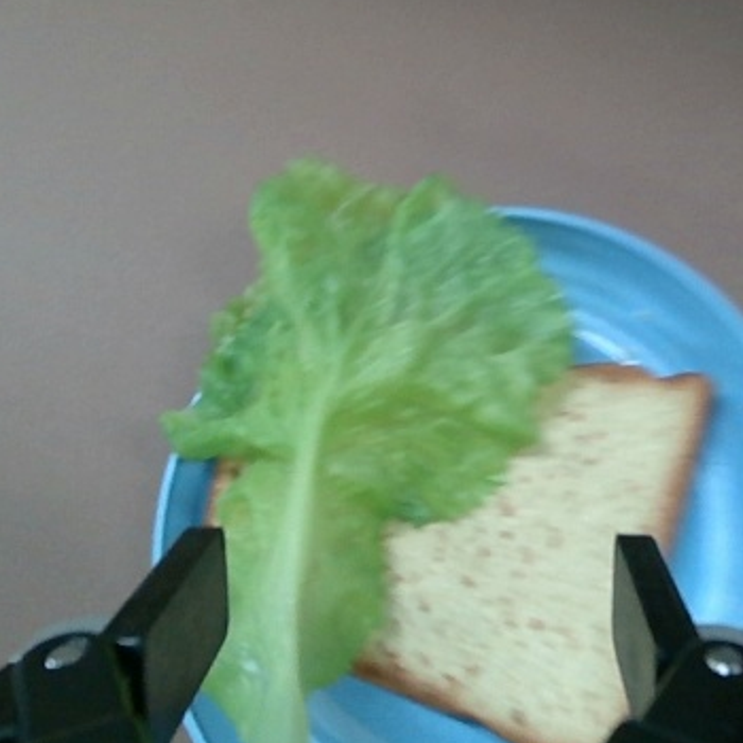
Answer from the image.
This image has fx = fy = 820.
<question>is the limp lettuce leaf right of your jaws?
[A] Yes
[B] No</question>
<answer>B</answer>
<question>From what you can see on screen, is the bread up or down from the limp lettuce leaf?
[A] up
[B] down</question>
<answer>B</answer>
<question>Quick one: in the image, is the bread right of the limp lettuce leaf or left of it?
[A] right
[B] left</question>
<answer>A</answer>
